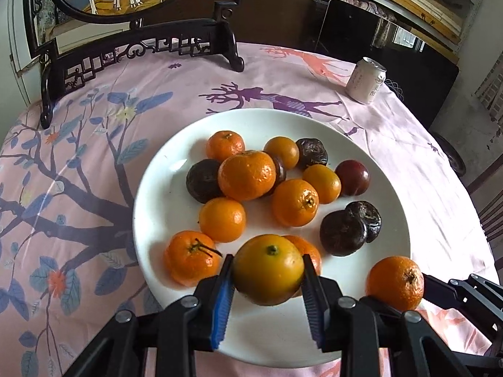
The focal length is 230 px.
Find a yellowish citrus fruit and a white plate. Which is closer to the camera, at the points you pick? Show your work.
Yellowish citrus fruit: at (268, 269), depth ≈ 9.4 cm
White plate: at (165, 197), depth ≈ 17.9 cm
Compare the depths: 9.4 < 17.9
Answer: yellowish citrus fruit
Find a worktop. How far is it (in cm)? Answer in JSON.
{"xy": [394, 142], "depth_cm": 33.1}
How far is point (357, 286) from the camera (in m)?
0.182
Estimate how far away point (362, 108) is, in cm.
37.6
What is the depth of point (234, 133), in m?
0.211
